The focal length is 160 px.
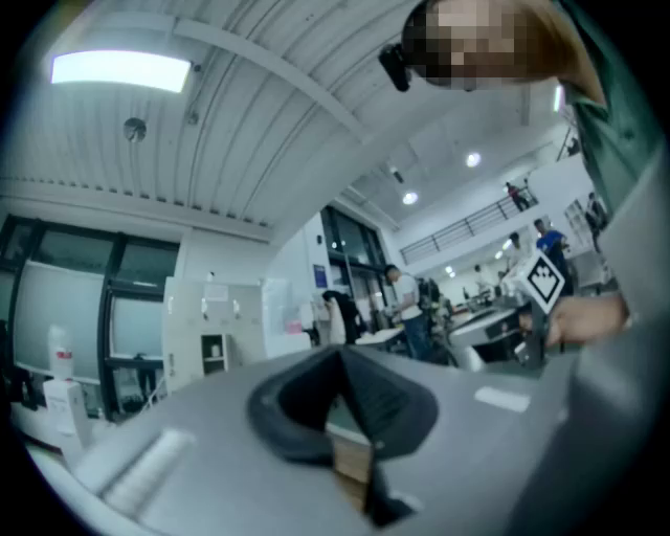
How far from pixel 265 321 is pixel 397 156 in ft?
16.990

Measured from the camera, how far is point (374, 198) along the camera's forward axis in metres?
5.334

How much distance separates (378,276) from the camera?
5.211 metres

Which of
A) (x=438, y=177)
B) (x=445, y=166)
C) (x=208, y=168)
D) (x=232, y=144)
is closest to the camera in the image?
(x=232, y=144)

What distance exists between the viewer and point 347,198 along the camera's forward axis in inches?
197.51

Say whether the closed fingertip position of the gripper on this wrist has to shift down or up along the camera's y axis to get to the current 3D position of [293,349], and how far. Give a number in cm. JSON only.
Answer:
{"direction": "down", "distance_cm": 78.0}

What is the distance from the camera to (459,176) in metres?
4.675

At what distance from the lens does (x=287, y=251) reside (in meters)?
2.562

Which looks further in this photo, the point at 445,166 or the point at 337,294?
the point at 445,166

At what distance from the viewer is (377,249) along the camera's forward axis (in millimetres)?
6008

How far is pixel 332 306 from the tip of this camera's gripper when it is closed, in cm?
225.7

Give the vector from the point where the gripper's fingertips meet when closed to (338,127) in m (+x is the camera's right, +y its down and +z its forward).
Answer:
(0.009, -1.351, 1.048)

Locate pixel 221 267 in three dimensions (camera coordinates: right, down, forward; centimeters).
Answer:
(-143.6, -2.0, 171.8)

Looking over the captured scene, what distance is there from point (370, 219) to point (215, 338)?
5.778m

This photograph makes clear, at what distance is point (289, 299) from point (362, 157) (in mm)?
1719

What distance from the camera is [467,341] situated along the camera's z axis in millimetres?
169

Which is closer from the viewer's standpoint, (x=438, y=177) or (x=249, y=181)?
(x=249, y=181)

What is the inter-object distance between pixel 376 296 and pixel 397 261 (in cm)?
242.7

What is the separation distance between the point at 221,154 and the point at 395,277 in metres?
2.413

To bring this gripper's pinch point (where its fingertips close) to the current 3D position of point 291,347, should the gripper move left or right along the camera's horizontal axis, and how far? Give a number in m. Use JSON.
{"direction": "left", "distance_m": 0.476}

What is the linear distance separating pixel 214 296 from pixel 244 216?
126.0cm

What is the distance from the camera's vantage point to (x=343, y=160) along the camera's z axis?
133.0 centimetres

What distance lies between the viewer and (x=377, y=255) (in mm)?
5812

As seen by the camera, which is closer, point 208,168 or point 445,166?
point 208,168

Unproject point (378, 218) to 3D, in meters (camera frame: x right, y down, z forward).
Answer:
(1.710, -2.094, 6.221)

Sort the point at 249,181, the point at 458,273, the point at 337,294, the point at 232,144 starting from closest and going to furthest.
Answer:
the point at 232,144, the point at 249,181, the point at 337,294, the point at 458,273

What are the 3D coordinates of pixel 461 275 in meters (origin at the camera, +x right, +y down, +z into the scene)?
(4.897, 0.266, 5.305)
